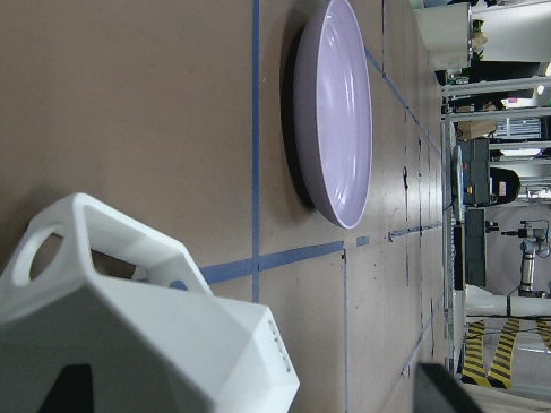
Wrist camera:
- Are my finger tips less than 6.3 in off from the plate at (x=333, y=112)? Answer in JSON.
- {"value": false}
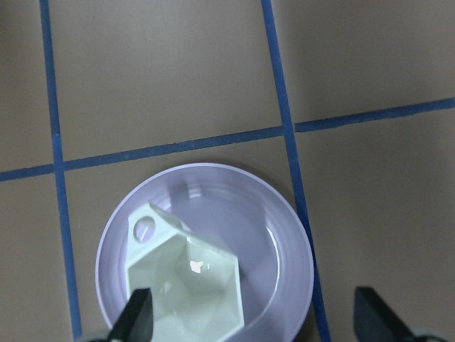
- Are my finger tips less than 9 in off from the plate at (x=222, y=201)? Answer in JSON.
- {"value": true}
